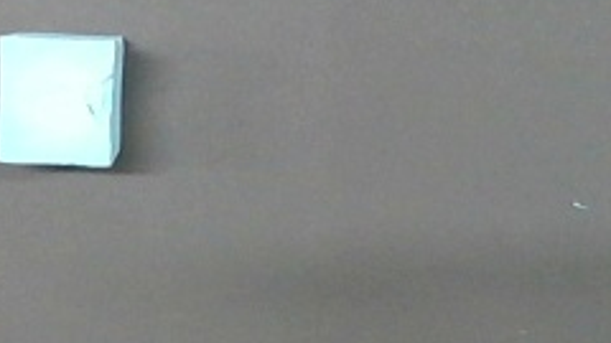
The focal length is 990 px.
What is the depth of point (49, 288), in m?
0.559
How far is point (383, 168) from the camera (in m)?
0.540
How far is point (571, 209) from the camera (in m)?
0.543
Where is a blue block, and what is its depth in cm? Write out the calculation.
Pixel: (57, 80)
Opposite edges: (58, 163), (61, 34)
Size in pixels = √((61 - 58)² + (163 - 34)²) = 129 px
Real size ≈ 6.3 cm
Distance = focal length × real size / size in pixels = 990 × 6.3 / 129 = 48.3 cm
